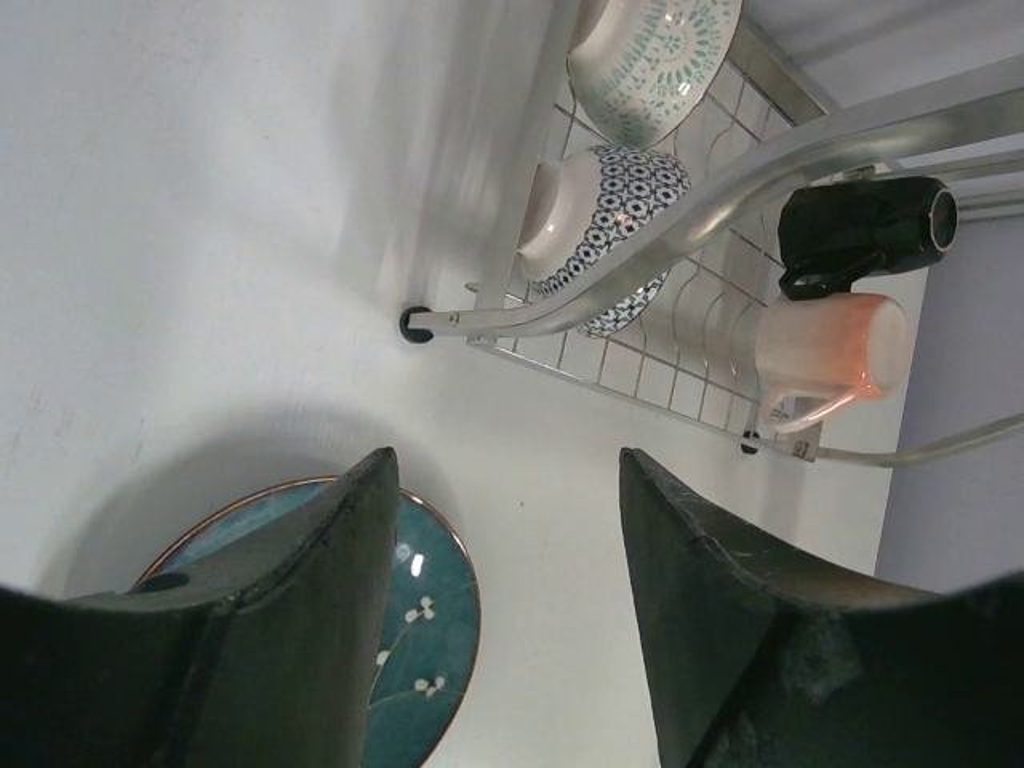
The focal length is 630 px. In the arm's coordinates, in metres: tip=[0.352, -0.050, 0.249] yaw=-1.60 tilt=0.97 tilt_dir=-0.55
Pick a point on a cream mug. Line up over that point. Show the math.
Cream mug: pixel (837, 351)
Going straight down, the gripper lands at: (260, 395)
Error right in the image: about 0.390 m
Error up in the image: about 0.017 m
Image right, in the arm's axes = (cos(yaw), sin(yaw)) = (cos(-1.60), sin(-1.60)) = (-0.029, -1.000)
Image up, in the arm's axes = (-sin(yaw), cos(yaw)) = (1.000, -0.029)
Move = error right * image right + error up * image up = 0.390 * (-0.029, -1.000) + 0.017 * (1.000, -0.029) = (0.006, -0.390) m
New position = tip + move = (0.352, -0.050) + (0.006, -0.390) = (0.358, -0.440) m
Length of the move = sqrt(0.006^2 + (-0.390)^2) = 0.390 m
Lined up before moving (within 0.02 m)? 0.390 >= 0.02, so no
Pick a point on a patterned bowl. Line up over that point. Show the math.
Patterned bowl: pixel (645, 56)
Going straight down, the gripper lands at: (260, 395)
Error right in the image: about 0.173 m
Error up in the image: about 0.179 m
Image right, in the arm's axes = (cos(yaw), sin(yaw)) = (cos(-1.60), sin(-1.60)) = (-0.029, -1.000)
Image up, in the arm's axes = (-sin(yaw), cos(yaw)) = (1.000, -0.029)
Move = error right * image right + error up * image up = 0.173 * (-0.029, -1.000) + 0.179 * (1.000, -0.029) = (0.174, -0.178) m
New position = tip + move = (0.352, -0.050) + (0.174, -0.178) = (0.526, -0.228) m
Length of the move = sqrt(0.174^2 + (-0.178)^2) = 0.249 m
Lined up before moving (within 0.02 m)? 0.249 >= 0.02, so no
